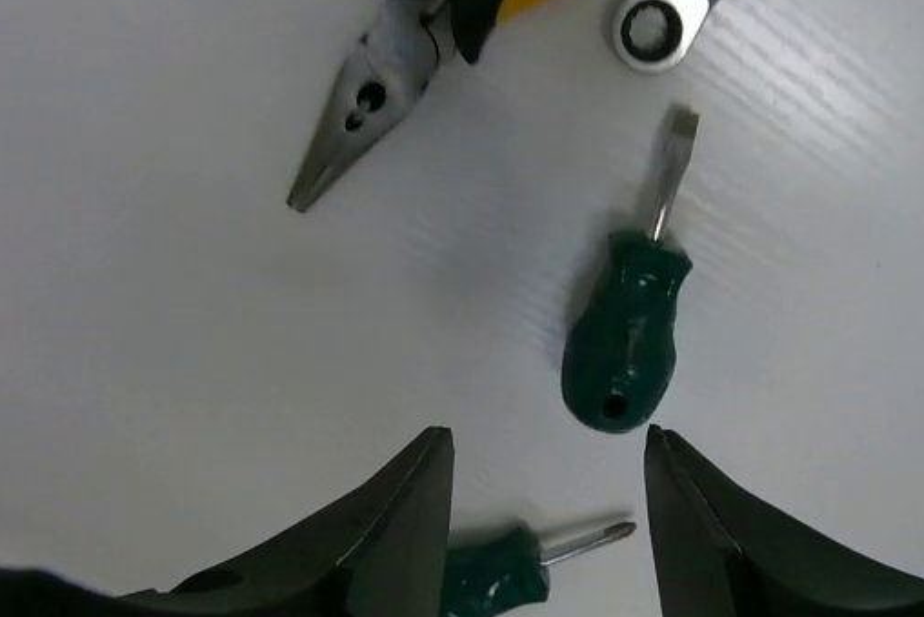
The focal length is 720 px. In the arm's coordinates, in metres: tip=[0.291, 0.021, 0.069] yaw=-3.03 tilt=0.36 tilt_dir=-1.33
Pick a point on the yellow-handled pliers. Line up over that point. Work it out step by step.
Yellow-handled pliers: pixel (424, 26)
Where the gripper would land: (562, 272)
Error right in the picture ≈ -0.035 m
Error up in the picture ≈ 0.072 m
Picture right, in the arm's axes = (cos(yaw), sin(yaw)) = (cos(-3.03), sin(-3.03)) = (-0.994, -0.111)
Picture up, in the arm's axes = (-sin(yaw), cos(yaw)) = (0.111, -0.994)
Move = error right × picture right + error up × picture up = -0.035 × (-0.994, -0.111) + 0.072 × (0.111, -0.994) = (0.043, -0.068) m
Target = tip + move = (0.291, 0.021) + (0.043, -0.068) = (0.334, -0.047) m
Length of the move = √(0.043² + (-0.068)²) = 0.080 m
Lined up already (within 0.02 m)? 0.080 ≥ 0.02, so no
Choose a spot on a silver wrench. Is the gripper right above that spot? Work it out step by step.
Silver wrench: pixel (659, 20)
Where the gripper would land: (562, 272)
Error right in the picture ≈ 0.025 m
Error up in the picture ≈ 0.073 m
Picture right, in the arm's axes = (cos(yaw), sin(yaw)) = (cos(-3.03), sin(-3.03)) = (-0.994, -0.111)
Picture up, in the arm's axes = (-sin(yaw), cos(yaw)) = (0.111, -0.994)
Move = error right × picture right + error up × picture up = 0.025 × (-0.994, -0.111) + 0.073 × (0.111, -0.994) = (-0.017, -0.075) m
Target = tip + move = (0.291, 0.021) + (-0.017, -0.075) = (0.274, -0.054) m
Length of the move = √((-0.017)² + (-0.075)²) = 0.077 m
Lined up (within 0.02 m)? 0.077 ≥ 0.02, so no
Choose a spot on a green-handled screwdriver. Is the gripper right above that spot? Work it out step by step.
Green-handled screwdriver: pixel (497, 576)
Where the gripper would land: (562, 272)
Error right in the picture ≈ -0.024 m
Error up in the picture ≈ -0.113 m
Picture right, in the arm's axes = (cos(yaw), sin(yaw)) = (cos(-3.03), sin(-3.03)) = (-0.994, -0.111)
Picture up, in the arm's axes = (-sin(yaw), cos(yaw)) = (0.111, -0.994)
Move = error right × picture right + error up × picture up = -0.024 × (-0.994, -0.111) + (-0.113) × (0.111, -0.994) = (0.011, 0.115) m
Target = tip + move = (0.291, 0.021) + (0.011, 0.115) = (0.302, 0.136) m
Length of the move = √(0.011² + 0.115²) = 0.116 m
Lined up (within 0.02 m)? 0.116 ≥ 0.02, so no
